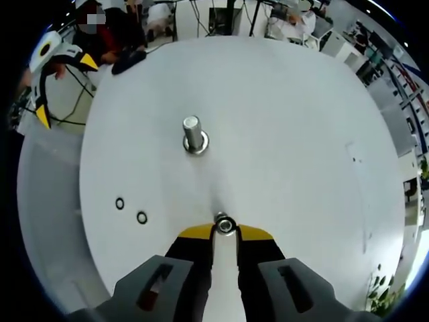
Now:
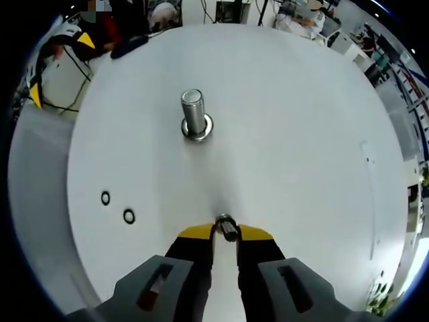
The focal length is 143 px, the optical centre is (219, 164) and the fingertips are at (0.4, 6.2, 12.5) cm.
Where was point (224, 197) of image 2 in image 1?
[222, 201]
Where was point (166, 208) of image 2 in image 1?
[173, 210]
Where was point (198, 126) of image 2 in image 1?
[196, 142]
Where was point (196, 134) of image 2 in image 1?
[195, 148]
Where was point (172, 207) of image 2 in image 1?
[178, 209]
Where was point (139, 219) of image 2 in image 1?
[151, 220]
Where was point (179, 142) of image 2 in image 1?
[181, 155]
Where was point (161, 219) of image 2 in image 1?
[169, 219]
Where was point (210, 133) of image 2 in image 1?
[207, 147]
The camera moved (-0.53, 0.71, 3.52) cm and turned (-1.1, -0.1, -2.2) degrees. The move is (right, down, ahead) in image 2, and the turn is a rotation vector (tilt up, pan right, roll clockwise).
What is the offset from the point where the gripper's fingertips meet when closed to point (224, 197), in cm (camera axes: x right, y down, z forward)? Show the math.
In image 1: (222, 201)
Lens distortion: small
Corrected for the turn = (222, 201) rotated by (1.1, 0.1, 2.2) degrees = (221, 198)
Parallax in x = 221 - 224 = -3 px, too small to triangulate
Depth by eye: about 15.1 cm
Right of the camera = (x - centre x) * depth / focal length = (224 - 219) * 15.1 / 143 = 0.5 cm
Down from the camera = (y - centre y) * depth / focal length = (197 - 164) * 15.1 / 143 = 3.5 cm
From the fingertips = (right, down, depth) - fingertips = (0.5, 3.5, 15.1) - (0.4, 6.2, 12.5) = (0.1, -2.7, 2.6) cm
Between the fingers? no
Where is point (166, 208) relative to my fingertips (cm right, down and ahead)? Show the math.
In image 1: (173, 210)
Lens distortion: small
Corrected for the turn = (173, 210) rotated by (1.1, 0.1, 2.2) degrees = (172, 205)
Parallax in x = 172 - 166 = 6 px, too small to triangulate
Depth by eye: about 14.4 cm
Right of the camera: about -5.8 cm
Down from the camera: about 4.9 cm
From the fingertips = (right, down, depth) - fingertips = (-5.8, 4.9, 14.4) - (0.4, 6.2, 12.5) = (-6.2, -1.3, 1.9) cm
Between the fingers? no
